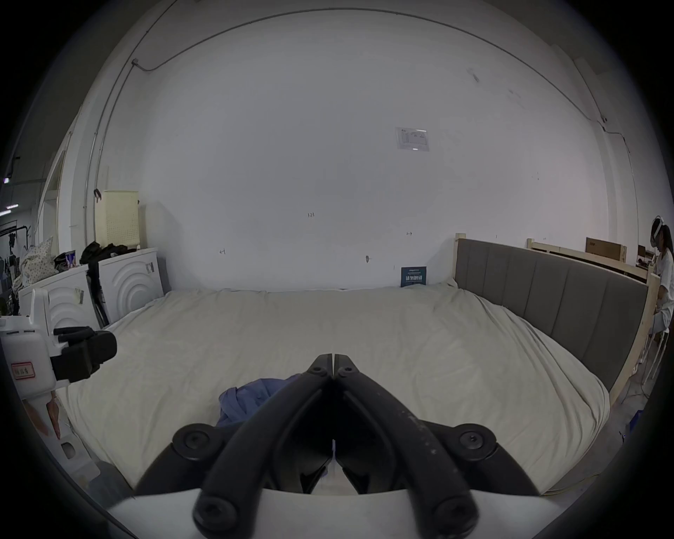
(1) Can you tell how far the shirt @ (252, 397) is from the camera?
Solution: 35.8 cm.
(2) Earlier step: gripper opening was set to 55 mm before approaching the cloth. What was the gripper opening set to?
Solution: The gripper opening was set to 55 mm.
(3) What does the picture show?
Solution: A wide-angle view past black gripper jaws shows a bed with a pale sheet, a crumpled blue cloth, a padded headboard and a white wall behind.
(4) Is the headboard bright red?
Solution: No, it's grey.
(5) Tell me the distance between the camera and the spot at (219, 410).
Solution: 32.7 cm.
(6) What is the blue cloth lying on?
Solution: It is lying on a bed covered with a pale sheet.
